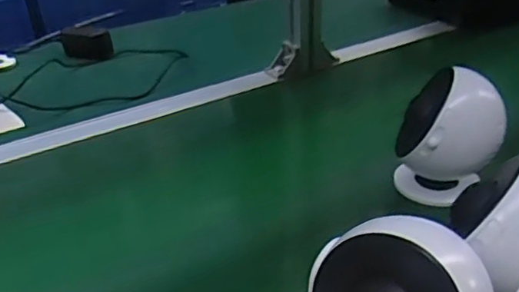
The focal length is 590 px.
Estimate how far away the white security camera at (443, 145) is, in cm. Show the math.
Edges: (486, 77), (405, 197)
Physical size ≈ 14.1 cm
Size in pixels = √((486 − 405)² + (197 − 77)²) = 145 px
Depth = focal length × physical size ÷ size in pixels = 590 × 14.1 ÷ 145 = 57.4 cm
